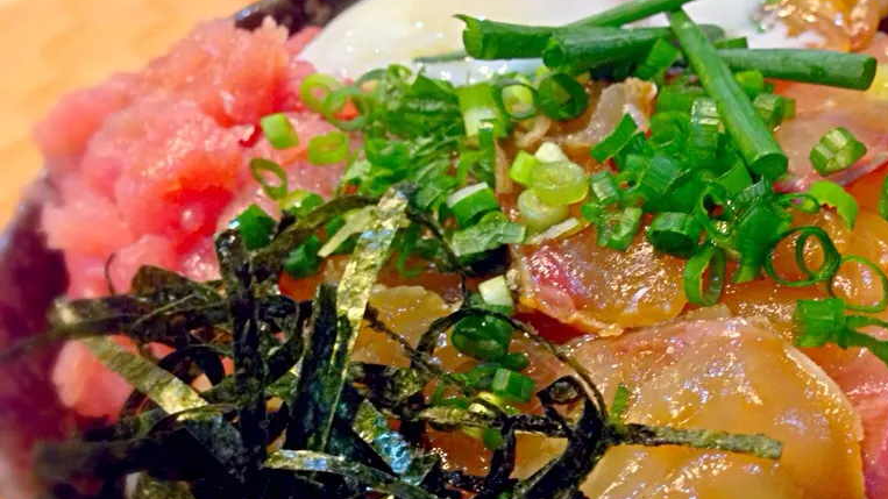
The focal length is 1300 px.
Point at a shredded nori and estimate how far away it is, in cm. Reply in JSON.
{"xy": [324, 454], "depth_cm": 13.8}
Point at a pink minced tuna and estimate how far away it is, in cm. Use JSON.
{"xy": [168, 170], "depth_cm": 17.8}
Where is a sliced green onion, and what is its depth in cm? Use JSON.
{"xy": [730, 100], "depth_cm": 16.0}
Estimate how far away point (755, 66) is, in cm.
17.1
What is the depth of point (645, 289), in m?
0.149
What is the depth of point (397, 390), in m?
0.145
